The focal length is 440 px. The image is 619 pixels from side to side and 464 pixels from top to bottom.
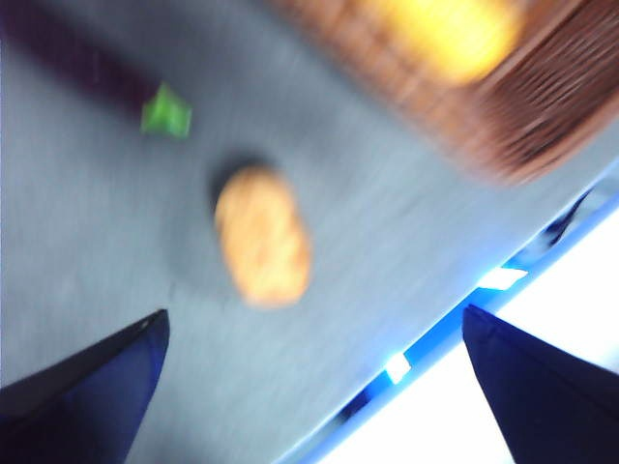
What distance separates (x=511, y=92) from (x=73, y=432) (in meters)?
0.345

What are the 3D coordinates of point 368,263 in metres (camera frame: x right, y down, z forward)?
(0.040, 0.024, 0.345)

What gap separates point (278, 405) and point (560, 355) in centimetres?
29.1

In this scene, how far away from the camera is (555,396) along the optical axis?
0.076m

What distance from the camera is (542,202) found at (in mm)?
356

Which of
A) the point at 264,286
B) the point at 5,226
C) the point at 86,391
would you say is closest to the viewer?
the point at 86,391

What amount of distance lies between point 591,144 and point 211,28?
1.031ft

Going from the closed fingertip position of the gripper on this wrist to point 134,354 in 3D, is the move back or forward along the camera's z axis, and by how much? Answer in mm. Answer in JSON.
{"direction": "back", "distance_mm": 41}

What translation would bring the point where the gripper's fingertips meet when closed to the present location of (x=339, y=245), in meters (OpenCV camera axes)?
(0.018, -0.017, 0.210)

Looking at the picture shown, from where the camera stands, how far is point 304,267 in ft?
0.969

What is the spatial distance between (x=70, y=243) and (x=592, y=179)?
0.409 m

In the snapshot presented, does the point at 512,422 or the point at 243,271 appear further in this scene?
the point at 243,271

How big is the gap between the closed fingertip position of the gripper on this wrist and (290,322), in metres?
0.213

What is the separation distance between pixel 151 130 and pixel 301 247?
145 millimetres

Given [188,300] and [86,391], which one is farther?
[188,300]

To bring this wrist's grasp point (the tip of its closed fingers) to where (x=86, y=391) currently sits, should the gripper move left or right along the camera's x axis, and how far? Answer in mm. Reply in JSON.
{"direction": "left", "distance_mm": 39}

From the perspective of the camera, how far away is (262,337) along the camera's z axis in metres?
0.338

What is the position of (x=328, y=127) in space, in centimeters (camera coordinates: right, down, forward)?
(0.9, -8.2, 34.1)

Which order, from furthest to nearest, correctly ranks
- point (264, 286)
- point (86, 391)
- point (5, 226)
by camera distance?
1. point (5, 226)
2. point (264, 286)
3. point (86, 391)

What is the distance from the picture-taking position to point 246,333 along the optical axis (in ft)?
1.107

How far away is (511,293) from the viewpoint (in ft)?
1.169

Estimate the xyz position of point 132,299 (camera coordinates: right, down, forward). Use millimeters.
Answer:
(-138, 50, 329)

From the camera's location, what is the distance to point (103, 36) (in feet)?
1.065

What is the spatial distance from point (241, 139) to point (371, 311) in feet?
0.549

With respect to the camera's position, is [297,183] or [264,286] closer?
[264,286]

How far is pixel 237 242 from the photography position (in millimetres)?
290

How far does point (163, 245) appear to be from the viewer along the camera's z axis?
0.330 metres
